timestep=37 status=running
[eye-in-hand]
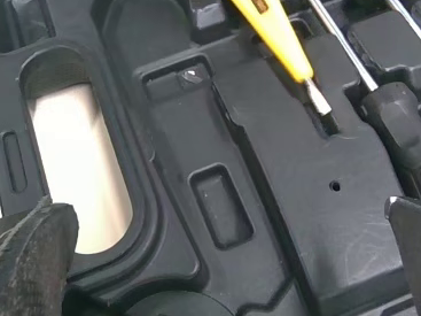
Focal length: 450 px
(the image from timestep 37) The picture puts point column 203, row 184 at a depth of 16cm.
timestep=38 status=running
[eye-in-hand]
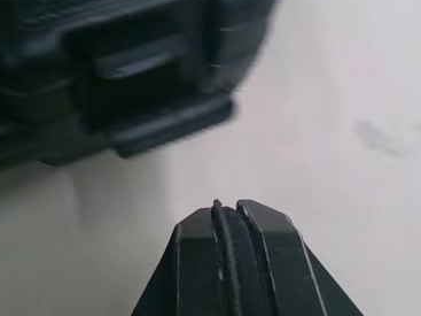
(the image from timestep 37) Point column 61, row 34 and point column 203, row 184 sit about 8cm from each other.
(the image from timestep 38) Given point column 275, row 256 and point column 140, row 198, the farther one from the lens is point column 140, row 198.
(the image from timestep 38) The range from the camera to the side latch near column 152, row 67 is 9cm.
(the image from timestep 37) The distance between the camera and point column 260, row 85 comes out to 17cm.
